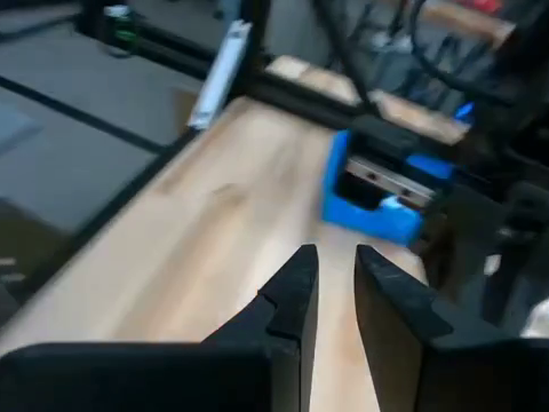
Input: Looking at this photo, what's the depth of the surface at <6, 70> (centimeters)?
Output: 183.0 centimeters
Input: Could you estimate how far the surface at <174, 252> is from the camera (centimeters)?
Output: 35.5 centimeters
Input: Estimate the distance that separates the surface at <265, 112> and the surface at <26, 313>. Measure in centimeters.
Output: 38.1 centimeters
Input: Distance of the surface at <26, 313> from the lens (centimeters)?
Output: 29.4 centimeters
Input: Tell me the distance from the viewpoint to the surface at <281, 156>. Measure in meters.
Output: 0.489 meters
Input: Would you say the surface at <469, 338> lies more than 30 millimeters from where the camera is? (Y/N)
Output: Y
